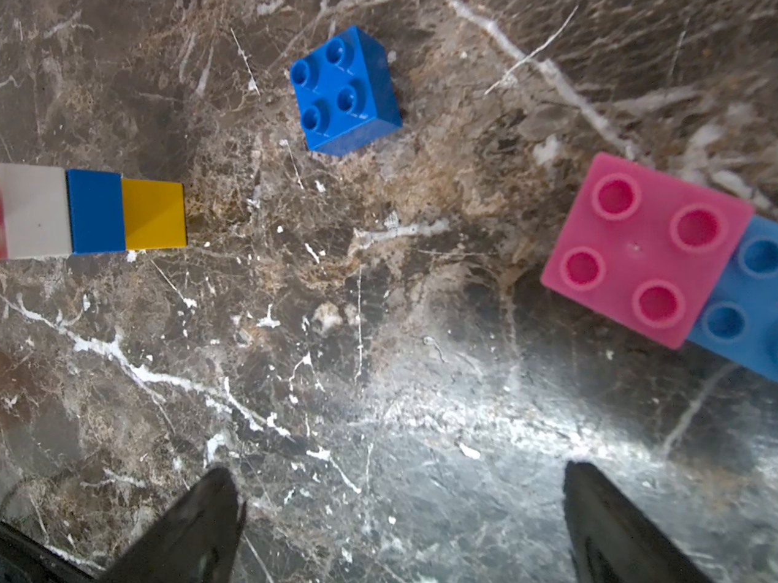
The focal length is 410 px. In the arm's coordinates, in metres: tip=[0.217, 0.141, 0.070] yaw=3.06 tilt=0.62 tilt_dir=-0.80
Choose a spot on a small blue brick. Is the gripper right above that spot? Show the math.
Small blue brick: at (94, 187)
Going straight down, the gripper lands at: (484, 391)
Gap right in the picture ≈ -0.150 m
Gap up in the picture ≈ 0.070 m
Picture right, in the arm's axes = (cos(yaw), sin(yaw)) = (cos(3.06), sin(3.06)) = (-0.997, 0.082)
Picture up, in the arm's axes = (-sin(yaw), cos(yaw)) = (-0.082, -0.997)
Move = gap right × picture right + gap up × picture up = -0.150 × (-0.997, 0.082) + 0.070 × (-0.082, -0.997) = (0.144, -0.082) m
New position = tip + move = (0.217, 0.141) + (0.144, -0.082) = (0.361, 0.059) m
Length of the move = √(0.144² + (-0.082)²) = 0.166 m
Lined up (within 0.02 m)? 0.166 ≥ 0.02, so no
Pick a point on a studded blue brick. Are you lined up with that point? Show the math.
Studded blue brick: at (347, 103)
Going straight down, the gripper lands at: (484, 391)
Gap right in the picture ≈ -0.044 m
Gap up in the picture ≈ 0.096 m
Picture right, in the arm's axes = (cos(yaw), sin(yaw)) = (cos(3.06), sin(3.06)) = (-0.997, 0.082)
Picture up, in the arm's axes = (-sin(yaw), cos(yaw)) = (-0.082, -0.997)
Move = gap right × picture right + gap up × picture up = -0.044 × (-0.997, 0.082) + 0.096 × (-0.082, -0.997) = (0.036, -0.099) m
New position = tip + move = (0.217, 0.141) + (0.036, -0.099) = (0.253, 0.042) m
Length of the move = √(0.036² + (-0.099)²) = 0.105 m
Lined up (within 0.02 m)? 0.105 ≥ 0.02, so no
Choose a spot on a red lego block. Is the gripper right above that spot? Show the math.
Red lego block: at (654, 231)
Going straight down, the gripper lands at: (484, 391)
Gap right in the picture ≈ 0.049 m
Gap up in the picture ≈ 0.056 m
Picture right, in the arm's axes = (cos(yaw), sin(yaw)) = (cos(3.06), sin(3.06)) = (-0.997, 0.082)
Picture up, in the arm's axes = (-sin(yaw), cos(yaw)) = (-0.082, -0.997)
Move = gap right × picture right + gap up × picture up = 0.049 × (-0.997, 0.082) + 0.056 × (-0.082, -0.997) = (-0.053, -0.052) m
New position = tip + move = (0.217, 0.141) + (-0.053, -0.052) = (0.164, 0.089) m
Length of the move = √((-0.053)² + (-0.052)²) = 0.074 m
Lined up (within 0.02 m)? 0.074 ≥ 0.02, so no
